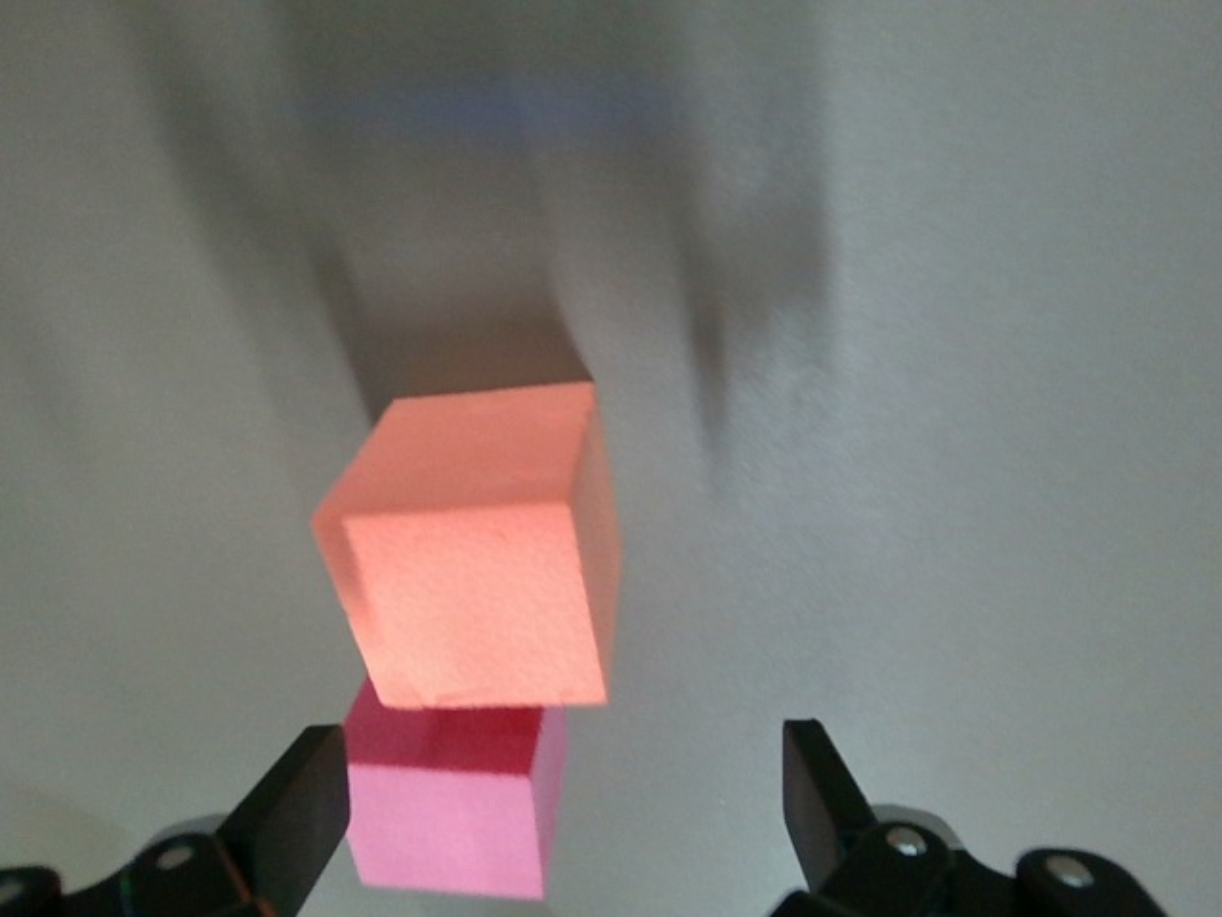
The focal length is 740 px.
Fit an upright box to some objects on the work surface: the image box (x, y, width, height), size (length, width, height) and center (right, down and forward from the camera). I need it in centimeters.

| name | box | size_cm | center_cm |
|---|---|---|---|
| orange cube | [313, 382, 308, 327] | [6.0, 6.0, 6.2] | [-3.0, 1.9, 19.6] |

